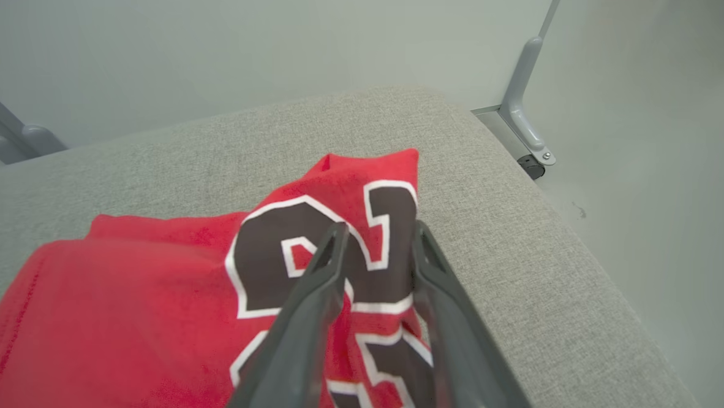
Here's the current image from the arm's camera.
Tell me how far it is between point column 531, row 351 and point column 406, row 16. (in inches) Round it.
22 inches
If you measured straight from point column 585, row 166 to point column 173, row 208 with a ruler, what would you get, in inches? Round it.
30 inches
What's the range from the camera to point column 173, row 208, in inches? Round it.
8 inches
